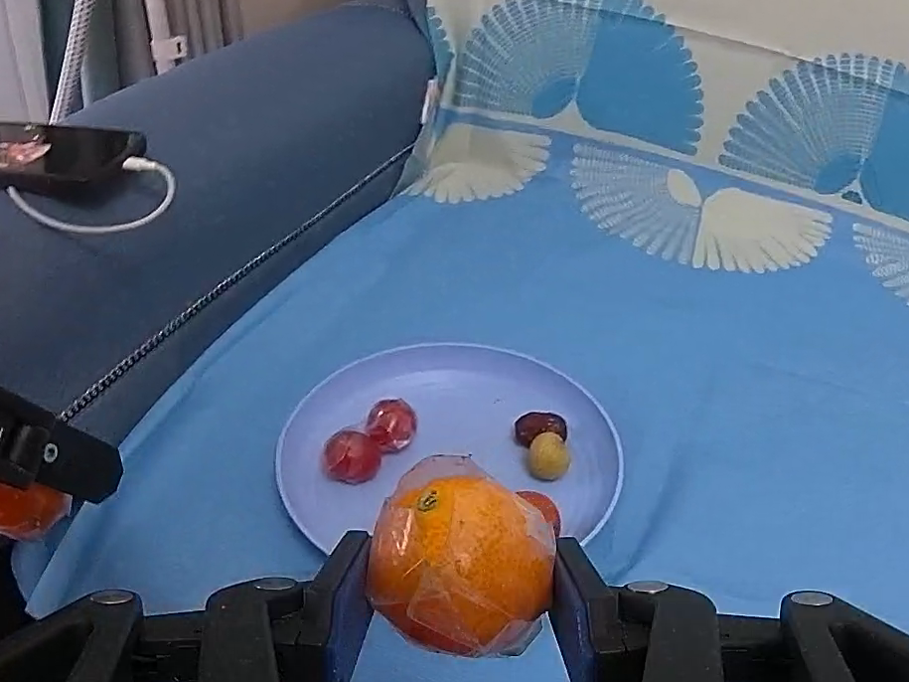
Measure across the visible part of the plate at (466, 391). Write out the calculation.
Actual size ≈ 19.9 cm
Opposite edges: (276, 453), (617, 437)
Apparent size = √((617 - 276)² + (453 - 437)²) = 341 px
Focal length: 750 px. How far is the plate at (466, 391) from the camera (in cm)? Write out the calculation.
Distance from the camera = focal length × actual size / apparent size = 750 × 19.9 / 341 = 43.8 cm
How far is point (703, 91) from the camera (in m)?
0.671
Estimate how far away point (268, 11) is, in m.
1.058
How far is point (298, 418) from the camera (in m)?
0.438
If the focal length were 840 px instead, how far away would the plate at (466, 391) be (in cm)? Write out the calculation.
Distance from the camera = focal length × actual size / apparent size = 840 × 19.9 / 341 = 49.0 cm
